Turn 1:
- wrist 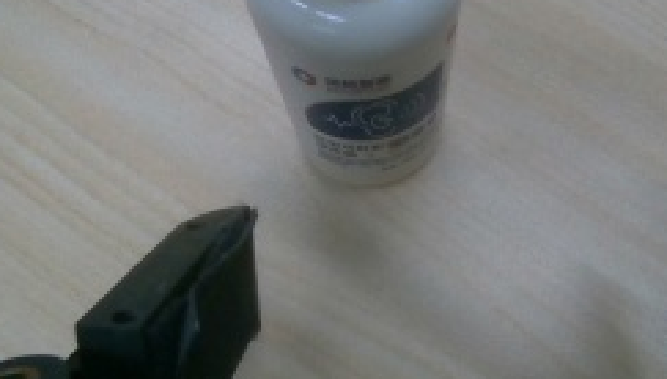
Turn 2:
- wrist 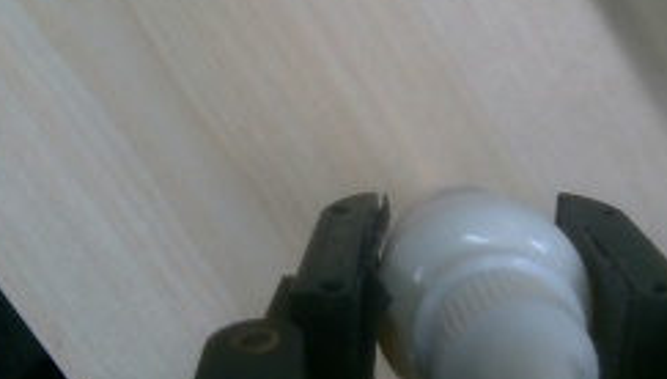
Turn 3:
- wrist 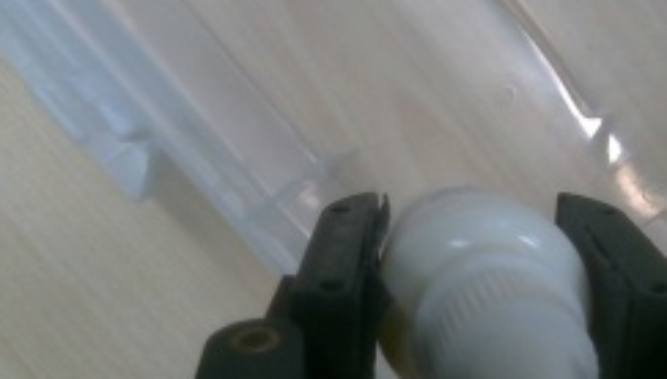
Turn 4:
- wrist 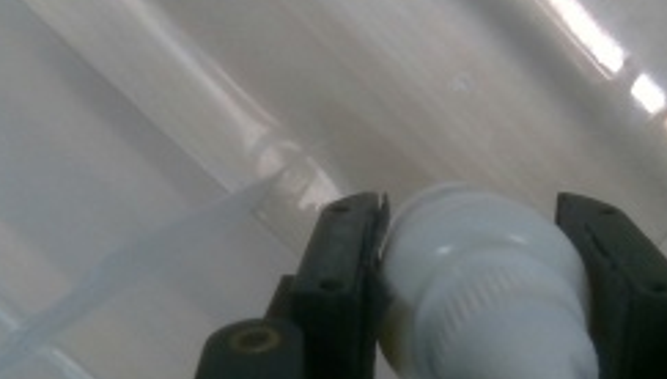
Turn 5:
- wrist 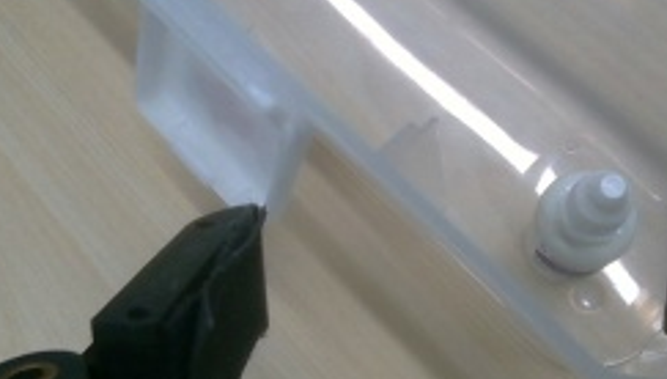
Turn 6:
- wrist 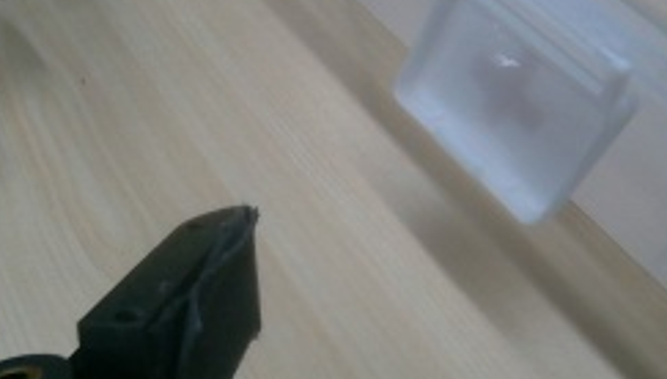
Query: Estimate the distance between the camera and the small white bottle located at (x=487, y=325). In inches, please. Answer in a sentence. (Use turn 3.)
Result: The small white bottle located at (x=487, y=325) appears at a camera distance of 2.7 inches.
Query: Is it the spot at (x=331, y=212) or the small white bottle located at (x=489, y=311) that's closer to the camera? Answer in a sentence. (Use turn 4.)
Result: Weighing the spot at (x=331, y=212) against the small white bottle located at (x=489, y=311) for camera distance, the nearer is the small white bottle located at (x=489, y=311).
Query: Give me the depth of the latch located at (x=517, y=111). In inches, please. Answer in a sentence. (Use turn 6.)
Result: From the lens, the latch located at (x=517, y=111) is about 6.9 inches away.
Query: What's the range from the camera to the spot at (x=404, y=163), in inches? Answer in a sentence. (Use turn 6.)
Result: The spot at (x=404, y=163) appears at a camera distance of 9.8 inches.
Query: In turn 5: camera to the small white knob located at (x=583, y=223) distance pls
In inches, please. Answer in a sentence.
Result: The small white knob located at (x=583, y=223) appears at a camera distance of 6.3 inches.
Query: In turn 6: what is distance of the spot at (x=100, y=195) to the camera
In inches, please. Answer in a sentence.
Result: The estimated depth of the spot at (x=100, y=195) from the camera is 10.7 inches.
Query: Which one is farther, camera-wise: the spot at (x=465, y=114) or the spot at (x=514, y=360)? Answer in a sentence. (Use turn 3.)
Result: Of the spot at (x=465, y=114) and the spot at (x=514, y=360), the one farther from the camera is the spot at (x=465, y=114).
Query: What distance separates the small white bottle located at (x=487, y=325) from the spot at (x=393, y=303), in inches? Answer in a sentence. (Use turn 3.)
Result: A string stretched from the small white bottle located at (x=487, y=325) to the spot at (x=393, y=303) would measure 0.8 inches.
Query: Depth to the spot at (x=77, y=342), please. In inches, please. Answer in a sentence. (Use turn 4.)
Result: Along the camera's viewing axis, the spot at (x=77, y=342) is 8.0 inches out.
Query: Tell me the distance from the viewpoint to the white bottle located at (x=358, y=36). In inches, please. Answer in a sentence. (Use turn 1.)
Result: Along the camera's viewing axis, the white bottle located at (x=358, y=36) is 3.0 inches out.
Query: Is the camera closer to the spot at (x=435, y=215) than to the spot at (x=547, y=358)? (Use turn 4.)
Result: no
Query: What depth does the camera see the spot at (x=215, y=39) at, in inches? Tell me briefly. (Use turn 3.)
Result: The camera depth at the spot at (x=215, y=39) is 9.0 inches.
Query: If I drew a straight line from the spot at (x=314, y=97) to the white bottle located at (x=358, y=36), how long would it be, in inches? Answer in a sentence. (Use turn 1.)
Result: Measured in 3D, the distance from the spot at (x=314, y=97) to the white bottle located at (x=358, y=36) is 0.6 inches.
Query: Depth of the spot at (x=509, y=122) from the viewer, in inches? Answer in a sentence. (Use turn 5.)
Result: The distance from the camera to the spot at (x=509, y=122) comes out to 9.5 inches.
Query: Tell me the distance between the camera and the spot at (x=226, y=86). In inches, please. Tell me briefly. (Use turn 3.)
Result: The spot at (x=226, y=86) sits 9.0 inches from the camera.
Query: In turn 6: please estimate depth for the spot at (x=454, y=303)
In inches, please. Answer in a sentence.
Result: The z-distance from the camera to the spot at (x=454, y=303) is 8.6 inches.
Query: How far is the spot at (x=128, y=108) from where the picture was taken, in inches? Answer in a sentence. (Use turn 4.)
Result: The distance from the camera to the spot at (x=128, y=108) comes out to 7.2 inches.
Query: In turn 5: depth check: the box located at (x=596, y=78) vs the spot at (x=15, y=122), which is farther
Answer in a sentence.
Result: In terms of distance to the camera, between the box located at (x=596, y=78) and the spot at (x=15, y=122) the larger belongs to the spot at (x=15, y=122).
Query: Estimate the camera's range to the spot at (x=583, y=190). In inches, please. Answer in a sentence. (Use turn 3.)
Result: The photo places the spot at (x=583, y=190) at a depth of 8.6 inches.
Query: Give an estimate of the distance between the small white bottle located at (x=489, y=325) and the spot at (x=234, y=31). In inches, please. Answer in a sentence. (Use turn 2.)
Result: Measured in 3D, the distance from the small white bottle located at (x=489, y=325) to the spot at (x=234, y=31) is 4.9 inches.
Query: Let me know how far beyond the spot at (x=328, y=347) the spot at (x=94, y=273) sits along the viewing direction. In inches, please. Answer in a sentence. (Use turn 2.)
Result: The distance from the camera to the spot at (x=94, y=273) exceeds that to the spot at (x=328, y=347) by 4.0 inches.
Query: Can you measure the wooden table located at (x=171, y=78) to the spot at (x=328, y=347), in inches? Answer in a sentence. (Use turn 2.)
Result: A straight line from the wooden table located at (x=171, y=78) to the spot at (x=328, y=347) would be 4.5 inches long.
